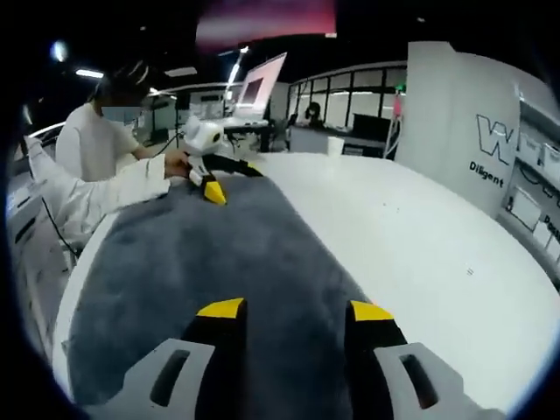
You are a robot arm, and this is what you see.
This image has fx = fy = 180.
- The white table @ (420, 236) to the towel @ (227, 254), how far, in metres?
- 0.311 m
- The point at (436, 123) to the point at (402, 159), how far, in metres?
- 0.790 m
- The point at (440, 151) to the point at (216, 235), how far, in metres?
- 2.716 m
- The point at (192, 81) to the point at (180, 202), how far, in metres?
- 6.566 m
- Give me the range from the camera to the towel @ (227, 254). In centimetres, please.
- 20.2 cm
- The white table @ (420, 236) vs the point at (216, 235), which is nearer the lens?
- The point at (216, 235)
